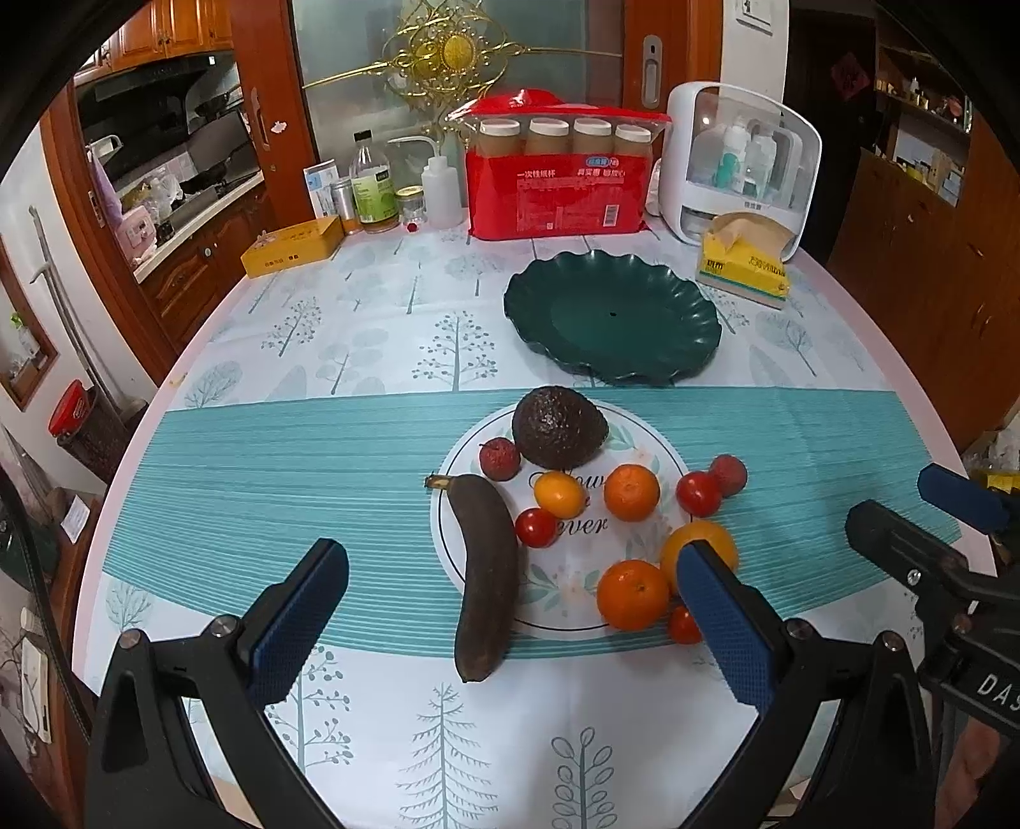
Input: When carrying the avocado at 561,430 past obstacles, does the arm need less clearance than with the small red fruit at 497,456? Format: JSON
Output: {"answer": "no"}
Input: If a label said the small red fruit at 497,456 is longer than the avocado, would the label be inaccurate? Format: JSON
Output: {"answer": "yes"}
